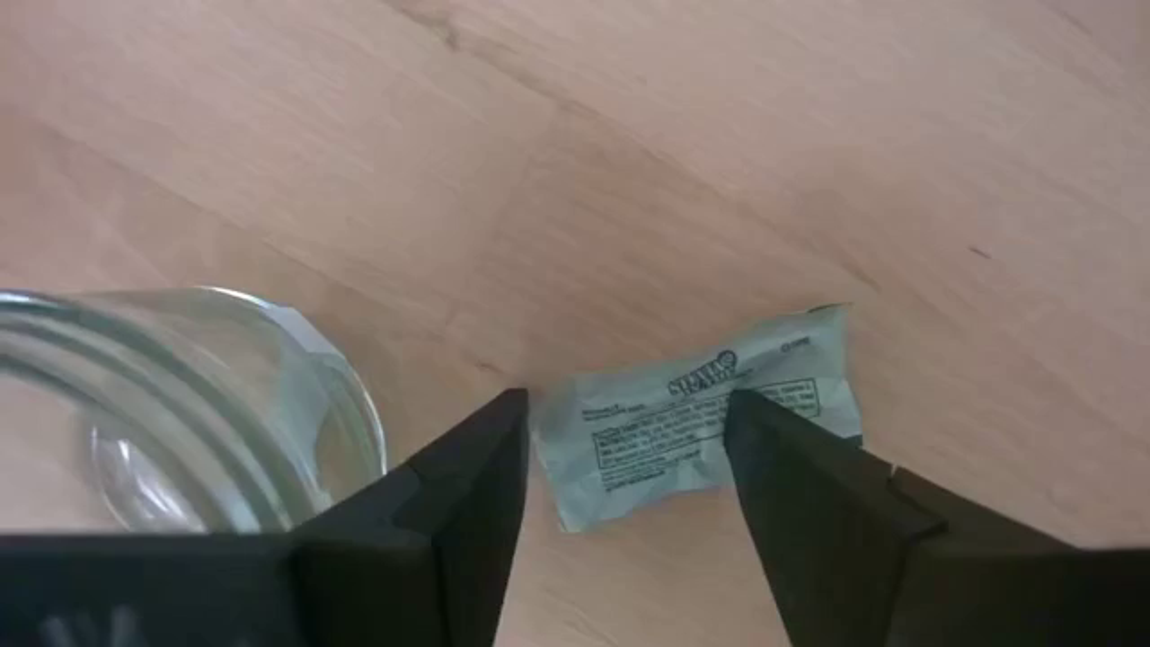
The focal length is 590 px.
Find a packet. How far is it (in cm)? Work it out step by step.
Location: (705, 432)
Edges: (542, 465), (847, 369)
Apparent span = √((847 − 542)² + (465 − 369)²) = 320 px
True span ≈ 5.4 cm
Depth = focal length × true span / apparent span = 590 × 5.4 / 320 = 10.0 cm
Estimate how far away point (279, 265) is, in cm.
9.7
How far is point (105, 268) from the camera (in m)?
0.10
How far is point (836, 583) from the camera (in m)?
0.07
